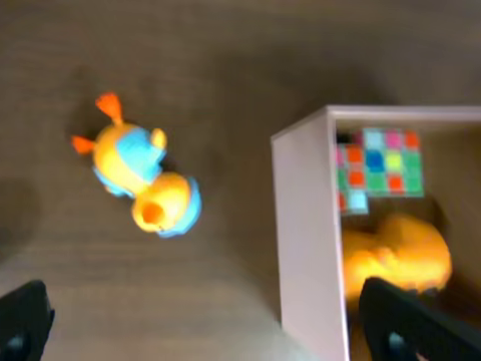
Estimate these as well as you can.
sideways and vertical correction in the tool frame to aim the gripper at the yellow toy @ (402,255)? 16.1 cm to the right; 10.1 cm down
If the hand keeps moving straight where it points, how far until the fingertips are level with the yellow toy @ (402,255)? 14.3 cm
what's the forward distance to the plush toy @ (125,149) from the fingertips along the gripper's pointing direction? 16.2 cm
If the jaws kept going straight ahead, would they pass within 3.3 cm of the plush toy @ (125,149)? no
